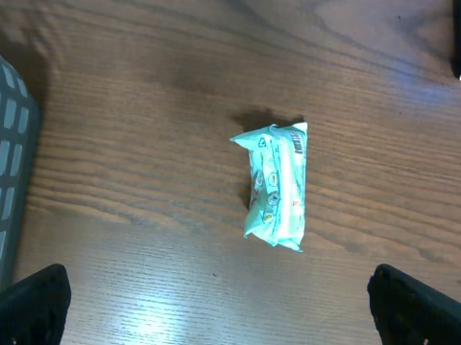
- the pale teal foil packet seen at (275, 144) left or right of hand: Right.
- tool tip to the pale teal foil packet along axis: 20 cm.
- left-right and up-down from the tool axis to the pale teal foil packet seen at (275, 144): 5 cm right; 3 cm down.
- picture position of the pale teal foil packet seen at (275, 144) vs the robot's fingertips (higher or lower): Higher.
